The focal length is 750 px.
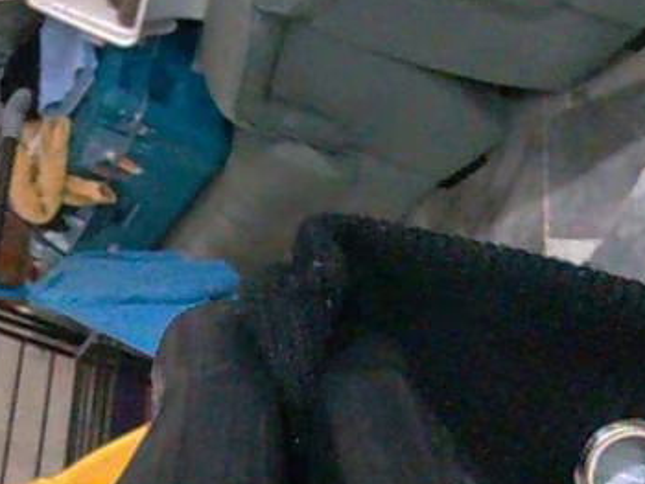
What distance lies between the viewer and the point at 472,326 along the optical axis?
0.09 meters

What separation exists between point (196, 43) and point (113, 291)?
0.56 meters

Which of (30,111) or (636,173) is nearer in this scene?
(636,173)

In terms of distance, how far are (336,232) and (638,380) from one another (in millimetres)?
40

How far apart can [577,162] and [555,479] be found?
112.3cm

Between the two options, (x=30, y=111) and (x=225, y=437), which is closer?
(x=225, y=437)

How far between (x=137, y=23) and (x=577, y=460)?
3.740 feet

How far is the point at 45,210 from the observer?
1.26m

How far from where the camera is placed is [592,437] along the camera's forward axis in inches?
3.65

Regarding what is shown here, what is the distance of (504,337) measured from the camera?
0.298 feet

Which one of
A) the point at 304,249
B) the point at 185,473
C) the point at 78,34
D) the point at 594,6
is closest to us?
the point at 185,473

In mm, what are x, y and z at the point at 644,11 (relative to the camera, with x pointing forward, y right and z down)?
(988, 390, -281)

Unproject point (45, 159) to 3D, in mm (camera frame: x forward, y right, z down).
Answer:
(1273, -489, -147)

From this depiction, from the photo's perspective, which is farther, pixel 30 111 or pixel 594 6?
pixel 30 111

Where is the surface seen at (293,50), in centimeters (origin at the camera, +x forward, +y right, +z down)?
(102.8, -4.2, -25.7)

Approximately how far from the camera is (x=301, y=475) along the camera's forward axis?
6.5cm

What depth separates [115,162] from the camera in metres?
1.21

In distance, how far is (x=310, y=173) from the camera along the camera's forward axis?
1.19m

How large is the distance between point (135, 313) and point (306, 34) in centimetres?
44.3

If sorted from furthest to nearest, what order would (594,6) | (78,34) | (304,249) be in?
(78,34)
(594,6)
(304,249)

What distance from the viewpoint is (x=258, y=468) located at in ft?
0.19

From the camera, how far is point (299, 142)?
1.17 meters

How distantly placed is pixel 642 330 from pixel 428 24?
95.1 centimetres
